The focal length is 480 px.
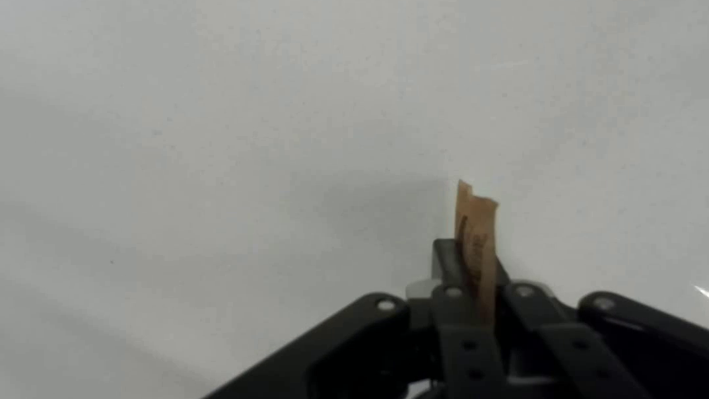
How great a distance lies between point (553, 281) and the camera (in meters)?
0.17

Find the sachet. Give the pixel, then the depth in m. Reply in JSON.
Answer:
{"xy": [481, 223], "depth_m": 0.143}

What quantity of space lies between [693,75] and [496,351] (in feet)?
0.40

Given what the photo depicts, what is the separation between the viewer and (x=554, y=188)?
0.17 metres

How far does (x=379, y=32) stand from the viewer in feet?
0.56

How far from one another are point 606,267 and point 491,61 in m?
0.08

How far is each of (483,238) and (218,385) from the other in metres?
0.14

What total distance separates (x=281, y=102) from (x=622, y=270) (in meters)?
0.14

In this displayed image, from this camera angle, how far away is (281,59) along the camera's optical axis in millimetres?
180

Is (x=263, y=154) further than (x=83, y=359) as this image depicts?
No

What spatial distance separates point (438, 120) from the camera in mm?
172

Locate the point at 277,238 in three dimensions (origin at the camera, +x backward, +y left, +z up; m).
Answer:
(-0.194, 0.030, -0.016)

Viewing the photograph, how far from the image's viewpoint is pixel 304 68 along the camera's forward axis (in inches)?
7.03

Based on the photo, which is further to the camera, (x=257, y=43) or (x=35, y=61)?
(x=35, y=61)

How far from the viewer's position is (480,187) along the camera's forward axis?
0.569 feet

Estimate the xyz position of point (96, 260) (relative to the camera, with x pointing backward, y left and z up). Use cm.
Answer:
(-21.5, 11.1, -2.7)

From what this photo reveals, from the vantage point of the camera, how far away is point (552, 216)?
0.17m

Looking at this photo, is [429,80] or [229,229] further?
[229,229]
